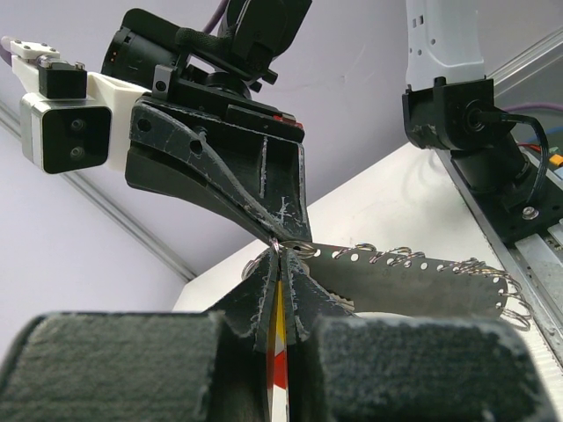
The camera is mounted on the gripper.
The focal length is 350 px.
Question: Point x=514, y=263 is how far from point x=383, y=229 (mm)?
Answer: Roughly 191 millimeters.

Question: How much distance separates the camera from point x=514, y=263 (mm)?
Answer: 325 millimeters, roughly.

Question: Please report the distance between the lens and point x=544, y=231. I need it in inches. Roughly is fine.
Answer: That's 13 inches.

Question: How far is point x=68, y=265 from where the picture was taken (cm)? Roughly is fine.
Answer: It's 75 centimeters away.

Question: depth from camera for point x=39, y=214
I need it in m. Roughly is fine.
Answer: 0.75 meters from the camera.

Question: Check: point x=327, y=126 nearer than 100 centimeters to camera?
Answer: Yes

